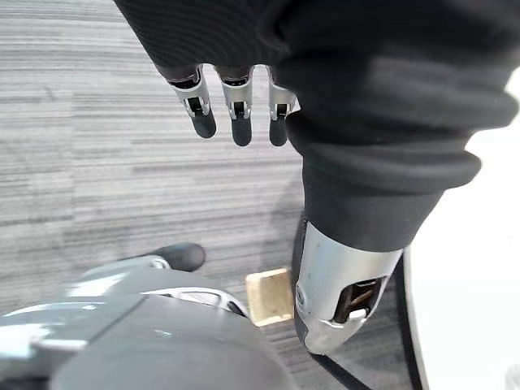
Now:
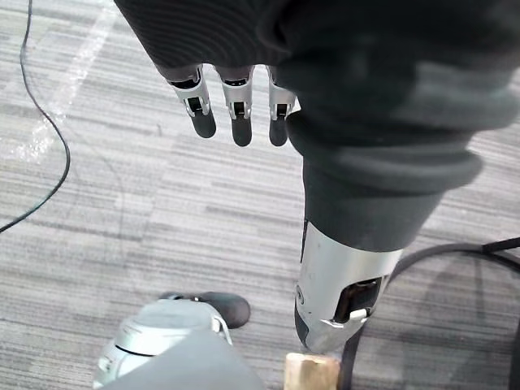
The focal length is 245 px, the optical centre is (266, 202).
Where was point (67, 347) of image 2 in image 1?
hidden
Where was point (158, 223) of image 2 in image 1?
[84, 196]
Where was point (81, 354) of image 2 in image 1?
hidden
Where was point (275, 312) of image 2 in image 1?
[228, 247]
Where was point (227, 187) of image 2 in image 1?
[149, 142]
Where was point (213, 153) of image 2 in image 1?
[122, 109]
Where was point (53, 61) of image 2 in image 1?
out of view
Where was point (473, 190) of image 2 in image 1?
hidden
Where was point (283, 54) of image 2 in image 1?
on the gripper
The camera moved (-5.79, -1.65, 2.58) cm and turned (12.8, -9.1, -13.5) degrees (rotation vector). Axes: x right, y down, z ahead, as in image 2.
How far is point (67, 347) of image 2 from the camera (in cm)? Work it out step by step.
Match in image 1: hidden, so can't triangulate
Estimated depth ≈ 47.5 cm
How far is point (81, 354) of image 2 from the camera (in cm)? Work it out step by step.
Match in image 1: hidden, so can't triangulate
Estimated depth ≈ 47.3 cm
